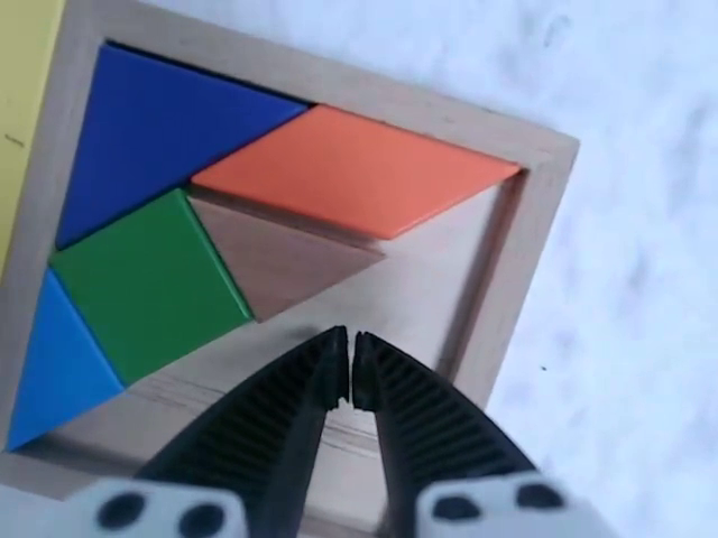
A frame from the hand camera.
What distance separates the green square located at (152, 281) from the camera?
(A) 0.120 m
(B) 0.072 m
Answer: A
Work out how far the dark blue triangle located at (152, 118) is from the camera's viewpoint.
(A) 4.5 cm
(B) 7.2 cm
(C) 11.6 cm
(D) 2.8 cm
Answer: C
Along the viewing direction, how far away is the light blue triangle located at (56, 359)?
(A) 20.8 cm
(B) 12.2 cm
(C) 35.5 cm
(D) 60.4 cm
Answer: B
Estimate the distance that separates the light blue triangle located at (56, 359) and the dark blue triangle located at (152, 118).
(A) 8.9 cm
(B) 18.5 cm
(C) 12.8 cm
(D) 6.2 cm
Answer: D
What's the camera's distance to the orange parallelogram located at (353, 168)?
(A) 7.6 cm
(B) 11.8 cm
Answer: B
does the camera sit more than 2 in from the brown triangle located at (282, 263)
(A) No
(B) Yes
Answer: B
